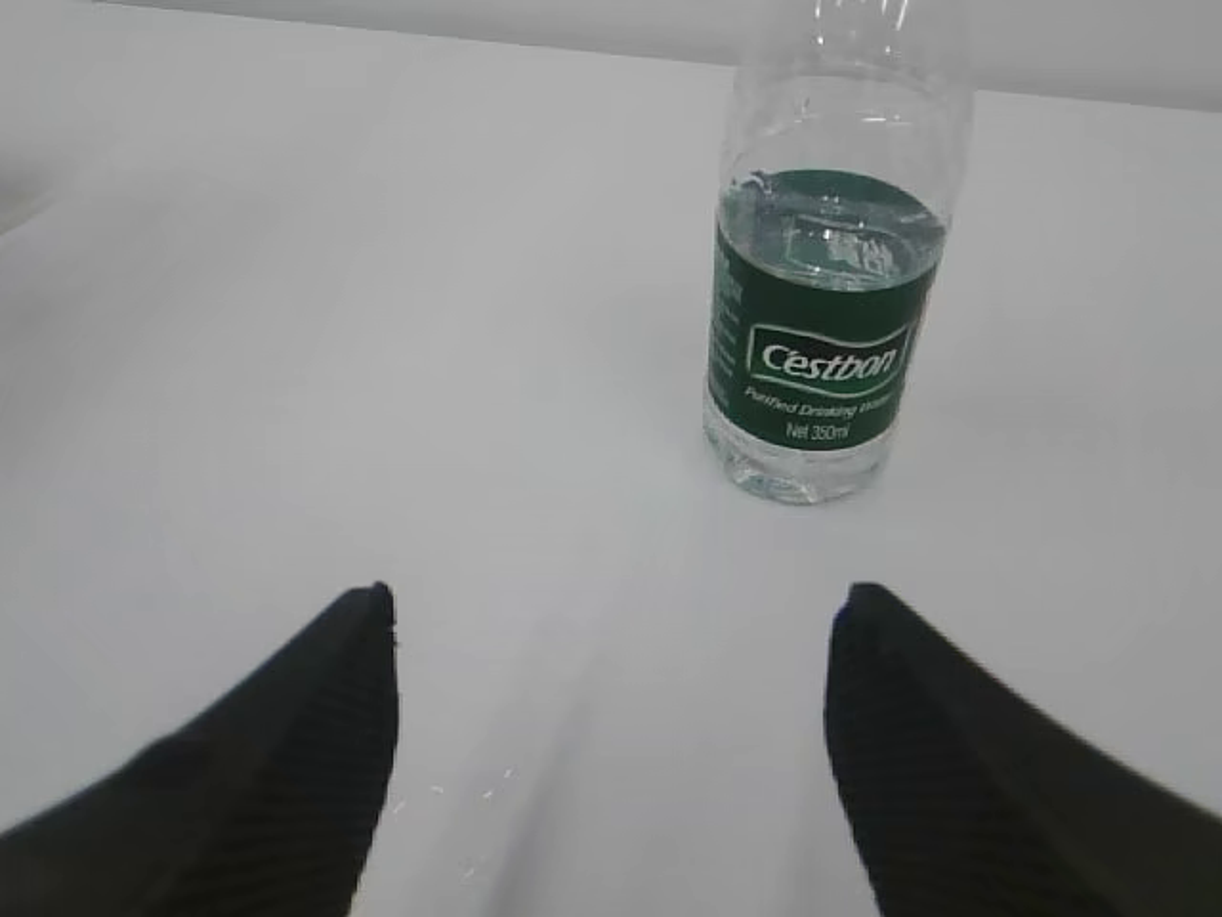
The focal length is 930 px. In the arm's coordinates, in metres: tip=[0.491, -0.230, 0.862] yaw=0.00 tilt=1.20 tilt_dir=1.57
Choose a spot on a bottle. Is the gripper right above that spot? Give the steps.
Bottle: at (823, 327)
Where the gripper would land: (604, 905)
Offset right in the picture ~ 0.056 m
Offset up in the picture ~ 0.111 m
Picture right, in the arm's axes = (cos(yaw), sin(yaw)) = (cos(0.00), sin(0.00)) = (1.000, 0.000)
Picture up, in the arm's axes = (-sin(yaw), cos(yaw)) = (0.000, 1.000)
Move = offset right * picture right + offset up * picture up = 0.056 * (1.000, 0.000) + 0.111 * (0.000, 1.000) = (0.056, 0.111) m
Goal = tip + move = (0.491, -0.230) + (0.056, 0.111) = (0.547, -0.119) m
Distance to move = sqrt(0.056**2 + 0.111**2) = 0.124 m
Lined up (within 0.02 m)? 0.124 >= 0.02, so no
